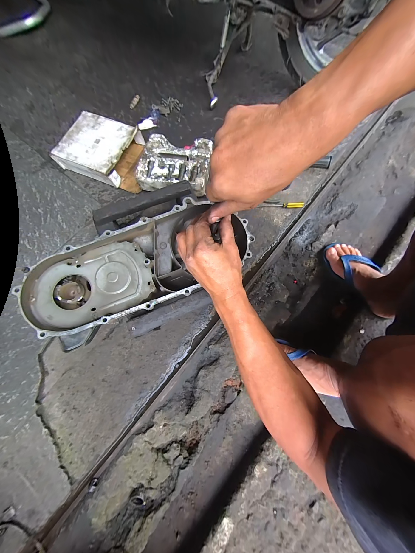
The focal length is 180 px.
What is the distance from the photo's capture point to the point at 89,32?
2.760 feet

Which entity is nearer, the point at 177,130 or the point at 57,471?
the point at 57,471

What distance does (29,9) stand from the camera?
889 millimetres

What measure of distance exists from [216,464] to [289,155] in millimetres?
705

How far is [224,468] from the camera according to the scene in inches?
18.95

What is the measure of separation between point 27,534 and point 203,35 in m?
1.756

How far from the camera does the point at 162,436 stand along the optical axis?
44.8 cm

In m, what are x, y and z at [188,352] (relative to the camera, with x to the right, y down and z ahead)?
(-0.053, 0.210, 0.488)

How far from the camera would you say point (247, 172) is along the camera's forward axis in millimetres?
174

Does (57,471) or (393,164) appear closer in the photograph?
(57,471)

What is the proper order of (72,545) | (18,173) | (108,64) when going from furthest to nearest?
(108,64), (18,173), (72,545)

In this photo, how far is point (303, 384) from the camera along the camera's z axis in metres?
0.252

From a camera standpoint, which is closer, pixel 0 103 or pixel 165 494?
pixel 165 494

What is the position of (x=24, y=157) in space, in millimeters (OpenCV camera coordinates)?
(-661, -429, 640)

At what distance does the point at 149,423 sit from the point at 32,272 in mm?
441

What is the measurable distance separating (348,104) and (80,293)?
402 millimetres

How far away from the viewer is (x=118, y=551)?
38.7 centimetres

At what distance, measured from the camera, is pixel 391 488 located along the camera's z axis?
0.137m

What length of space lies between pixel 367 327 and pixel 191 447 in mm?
598

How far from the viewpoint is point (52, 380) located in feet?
1.502

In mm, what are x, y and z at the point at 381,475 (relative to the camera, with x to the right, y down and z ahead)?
(143, 164, 146)

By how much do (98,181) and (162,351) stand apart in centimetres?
59.9

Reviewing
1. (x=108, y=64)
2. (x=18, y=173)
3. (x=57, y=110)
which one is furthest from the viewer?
(x=108, y=64)
